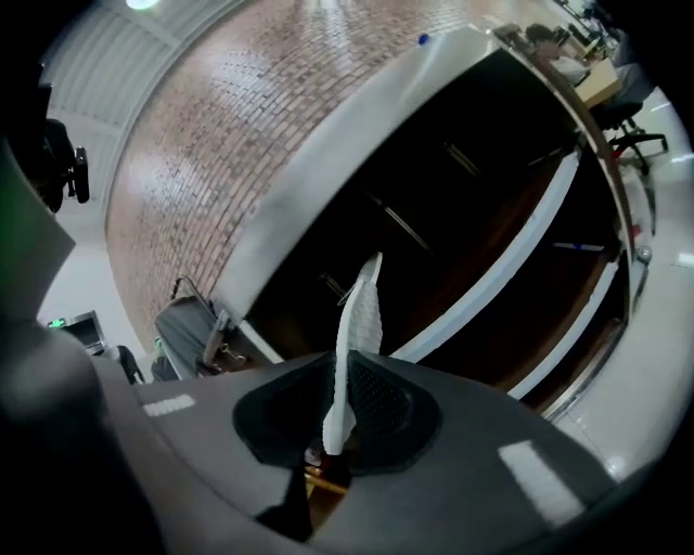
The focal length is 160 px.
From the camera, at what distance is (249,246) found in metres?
0.229

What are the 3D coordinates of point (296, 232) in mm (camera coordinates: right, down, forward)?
(-67, -56, 213)

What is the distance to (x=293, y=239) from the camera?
0.707 ft

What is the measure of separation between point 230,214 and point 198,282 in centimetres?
51.8

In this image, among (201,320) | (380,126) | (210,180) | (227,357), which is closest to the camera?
(380,126)

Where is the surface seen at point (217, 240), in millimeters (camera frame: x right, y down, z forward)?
(-724, -189, 774)

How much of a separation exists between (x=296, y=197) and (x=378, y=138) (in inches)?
5.12

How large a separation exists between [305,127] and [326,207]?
0.747 metres

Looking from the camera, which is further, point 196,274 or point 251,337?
point 196,274

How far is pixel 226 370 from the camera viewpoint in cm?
33.1

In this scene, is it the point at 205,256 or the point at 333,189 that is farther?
the point at 205,256

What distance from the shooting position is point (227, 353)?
1.059ft

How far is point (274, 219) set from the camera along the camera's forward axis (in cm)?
21.3

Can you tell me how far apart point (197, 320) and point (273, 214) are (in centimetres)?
70.9

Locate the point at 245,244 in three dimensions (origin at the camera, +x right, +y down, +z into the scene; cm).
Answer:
(-15.6, -4.5, 22.9)

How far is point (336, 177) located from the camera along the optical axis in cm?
18.7

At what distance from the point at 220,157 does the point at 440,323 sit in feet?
4.048

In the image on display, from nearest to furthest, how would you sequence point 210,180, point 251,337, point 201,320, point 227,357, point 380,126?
1. point 380,126
2. point 251,337
3. point 227,357
4. point 201,320
5. point 210,180

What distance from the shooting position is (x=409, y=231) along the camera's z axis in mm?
565

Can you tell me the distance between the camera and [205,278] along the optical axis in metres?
0.834

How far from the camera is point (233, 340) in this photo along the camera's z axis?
1.005ft

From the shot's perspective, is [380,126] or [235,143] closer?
[380,126]

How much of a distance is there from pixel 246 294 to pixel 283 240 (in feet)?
0.389
